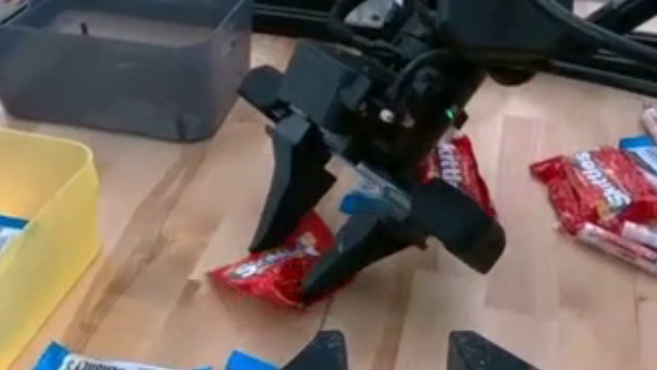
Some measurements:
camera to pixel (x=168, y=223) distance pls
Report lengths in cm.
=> 41.9 cm
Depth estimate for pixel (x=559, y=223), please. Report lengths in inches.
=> 16.8 in
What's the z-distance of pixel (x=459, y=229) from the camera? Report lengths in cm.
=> 32.3 cm
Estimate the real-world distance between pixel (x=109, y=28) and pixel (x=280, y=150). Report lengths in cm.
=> 29.8 cm
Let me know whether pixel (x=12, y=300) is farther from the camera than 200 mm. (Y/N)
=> Y
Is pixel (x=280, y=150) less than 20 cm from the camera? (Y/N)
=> N
